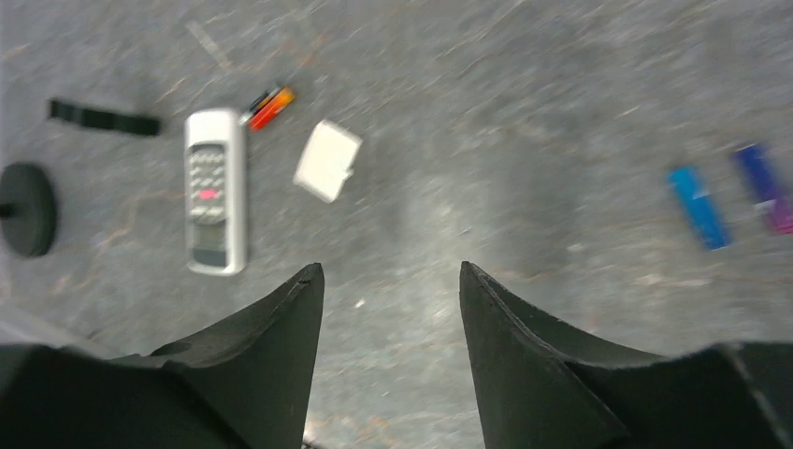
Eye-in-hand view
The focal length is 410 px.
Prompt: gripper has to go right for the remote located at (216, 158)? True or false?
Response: false

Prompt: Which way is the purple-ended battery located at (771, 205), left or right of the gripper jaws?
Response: right

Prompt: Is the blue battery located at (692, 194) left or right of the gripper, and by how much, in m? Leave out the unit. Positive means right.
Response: +0.149

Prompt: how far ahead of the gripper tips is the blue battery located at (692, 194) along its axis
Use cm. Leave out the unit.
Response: 5.5

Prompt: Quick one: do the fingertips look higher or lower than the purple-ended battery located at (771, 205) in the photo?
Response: lower

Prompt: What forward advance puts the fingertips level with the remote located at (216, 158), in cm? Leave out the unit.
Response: 16.4

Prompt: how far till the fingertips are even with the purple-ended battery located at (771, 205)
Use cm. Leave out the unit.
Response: 4.5

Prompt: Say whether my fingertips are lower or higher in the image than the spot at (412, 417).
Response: higher

